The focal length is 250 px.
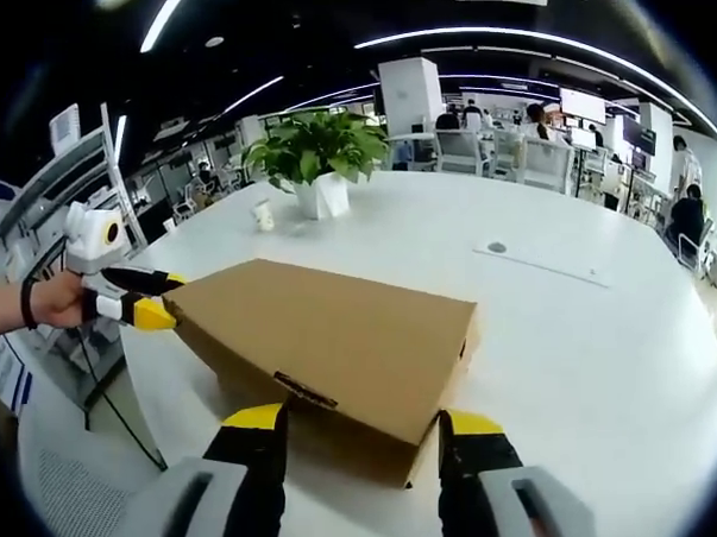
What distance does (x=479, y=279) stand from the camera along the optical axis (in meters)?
0.365

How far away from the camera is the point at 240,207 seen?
1.073 meters

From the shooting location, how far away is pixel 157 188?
13.991 feet

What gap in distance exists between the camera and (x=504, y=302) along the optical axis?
313mm

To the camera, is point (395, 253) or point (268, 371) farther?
point (395, 253)

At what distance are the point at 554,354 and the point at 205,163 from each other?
274.30 inches

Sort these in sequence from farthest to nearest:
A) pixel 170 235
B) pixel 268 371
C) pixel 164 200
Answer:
pixel 164 200 > pixel 170 235 > pixel 268 371

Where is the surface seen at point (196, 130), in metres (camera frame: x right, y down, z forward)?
(-4.020, -3.605, 4.624)

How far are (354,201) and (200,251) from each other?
0.532 metres

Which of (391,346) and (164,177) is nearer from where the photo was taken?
(391,346)

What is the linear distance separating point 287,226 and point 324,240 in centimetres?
19.1

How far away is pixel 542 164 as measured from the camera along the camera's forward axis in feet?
4.739

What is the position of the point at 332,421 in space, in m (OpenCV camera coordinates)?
(-0.011, 0.065, 0.092)

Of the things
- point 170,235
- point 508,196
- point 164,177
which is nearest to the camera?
point 508,196

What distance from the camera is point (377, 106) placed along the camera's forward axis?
15.885ft

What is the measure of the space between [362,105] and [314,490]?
6776 millimetres

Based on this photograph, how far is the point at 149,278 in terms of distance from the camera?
233 mm

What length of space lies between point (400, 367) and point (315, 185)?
1.907 feet

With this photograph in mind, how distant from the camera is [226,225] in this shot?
0.868 metres

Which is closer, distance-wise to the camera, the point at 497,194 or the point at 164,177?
the point at 497,194

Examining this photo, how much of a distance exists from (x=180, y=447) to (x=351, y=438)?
0.274 m

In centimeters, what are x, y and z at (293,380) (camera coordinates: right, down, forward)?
(-3.1, 5.3, 10.7)

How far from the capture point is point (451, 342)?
0.439 ft
